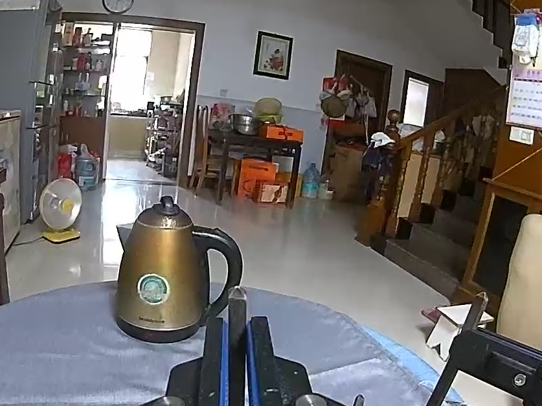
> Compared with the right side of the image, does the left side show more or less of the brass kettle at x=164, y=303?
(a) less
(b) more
(b) more
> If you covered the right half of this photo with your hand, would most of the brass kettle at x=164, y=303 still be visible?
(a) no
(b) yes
(b) yes
